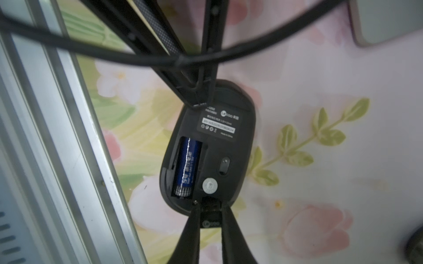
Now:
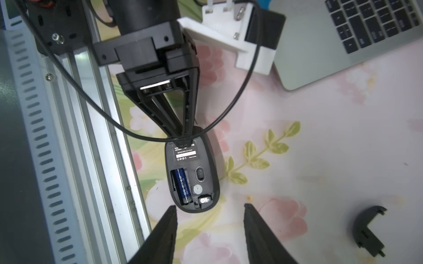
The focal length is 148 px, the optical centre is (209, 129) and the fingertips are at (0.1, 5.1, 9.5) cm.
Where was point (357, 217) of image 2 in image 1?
[414, 233]
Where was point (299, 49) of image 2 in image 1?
out of view
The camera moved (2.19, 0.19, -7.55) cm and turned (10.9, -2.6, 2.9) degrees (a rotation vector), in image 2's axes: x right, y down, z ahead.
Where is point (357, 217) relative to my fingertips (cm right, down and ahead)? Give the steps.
Match in image 1: (414, 233)
Lens distortion: small
Corrected for the turn = (414, 233) rotated by (-10.9, 2.6, -2.9) degrees = (483, 279)
Disparity in x = 483 − 357 = 126 px
Pixels from centre = 483 − 209 = 274 px
Depth = (focal length × move right − pixels from centre × move ahead) ÷ disparity = (148 × 2.19 − 274 × (-7.55)) ÷ 126 = (324.12 − (-2068.7)) ÷ 126 = 2392.82 ÷ 126 = 19.0 cm
Right of the camera ≈ 19.1 cm
Down from the camera ≈ 10.6 cm
From the fingertips = (right, down, depth) − fingertips = (19.1, 10.6, 19.0) − (0.1, 5.1, 9.5) = (19.0, 5.5, 9.5) cm
Would closing now pinch that exact spot? no
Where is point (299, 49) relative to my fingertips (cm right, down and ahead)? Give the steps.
Match in image 1: out of view, so can't triangulate
Estimated depth ≈ 19.8 cm
Right of the camera ≈ 12.0 cm
Down from the camera ≈ -9.9 cm
From the fingertips = (right, down, depth) − fingertips = (12.0, -9.9, 19.8) − (0.1, 5.1, 9.5) = (11.9, -15.0, 10.3) cm
Would closing now pinch that exact spot? no
